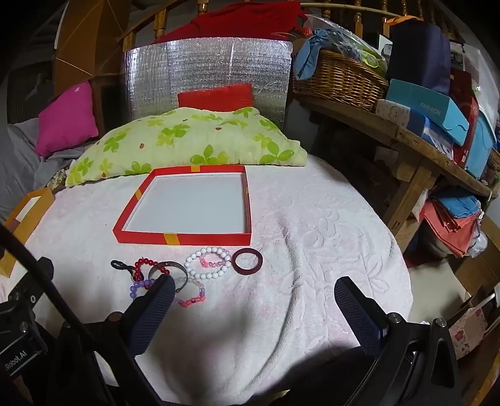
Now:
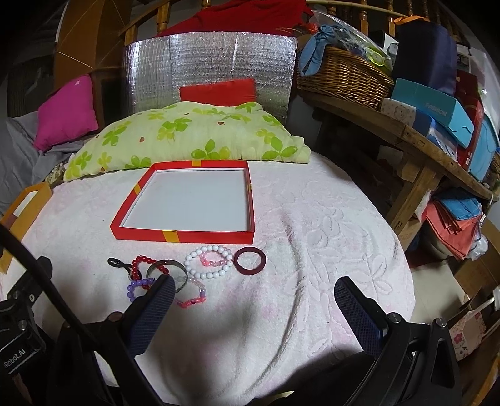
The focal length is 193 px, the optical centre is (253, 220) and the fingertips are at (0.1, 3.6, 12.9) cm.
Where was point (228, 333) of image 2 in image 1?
[227, 330]
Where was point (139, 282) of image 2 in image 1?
[141, 283]
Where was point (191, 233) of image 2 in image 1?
[191, 235]
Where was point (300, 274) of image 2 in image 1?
[296, 273]
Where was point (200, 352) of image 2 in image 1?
[201, 351]
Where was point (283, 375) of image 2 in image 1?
[280, 371]
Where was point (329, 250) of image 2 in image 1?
[325, 250]
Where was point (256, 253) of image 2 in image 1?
[254, 254]
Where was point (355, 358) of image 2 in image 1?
[351, 353]
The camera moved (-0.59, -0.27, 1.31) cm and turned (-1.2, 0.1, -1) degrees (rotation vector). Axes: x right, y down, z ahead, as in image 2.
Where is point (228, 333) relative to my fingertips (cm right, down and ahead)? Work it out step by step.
In image 1: (227, 330)
Lens distortion: too large to triangulate
Depth by eye: about 21.7 cm
Right of the camera: about -3.2 cm
Down from the camera: about 14.6 cm
Offset = (right, down, depth) - fingertips = (-3.2, 14.6, 21.7) - (0.1, 3.6, 12.9) = (-3.3, 11.0, 8.8) cm
Is that point where the fingertips would close? no
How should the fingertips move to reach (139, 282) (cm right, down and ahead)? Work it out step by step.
In image 1: (141, 283)
Lens distortion: too large to triangulate
Depth by eye: about 23.8 cm
Right of the camera: about -16.9 cm
Down from the camera: about 9.2 cm
Offset = (right, down, depth) - fingertips = (-16.9, 9.2, 23.8) - (0.1, 3.6, 12.9) = (-17.0, 5.6, 10.9) cm
Is that point where the fingertips would close? no
